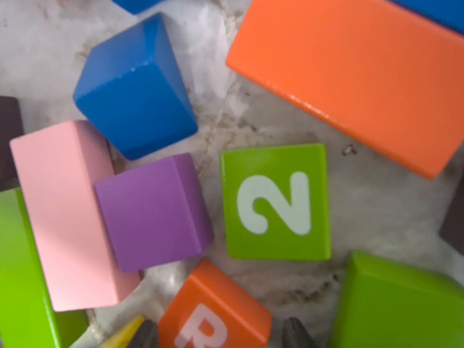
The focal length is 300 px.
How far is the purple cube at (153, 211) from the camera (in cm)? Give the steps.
True size ≈ 2.9 cm
Endpoints: (140, 167), (169, 262)
Apparent size = √((169 − 140)² + (262 − 167)²) = 99 px
Distance from the camera = focal length × true size ÷ apparent size = 300 × 2.9 ÷ 99 = 8.8 cm
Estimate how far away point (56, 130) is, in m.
0.10
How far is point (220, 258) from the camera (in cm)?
10.4
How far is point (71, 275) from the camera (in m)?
0.10
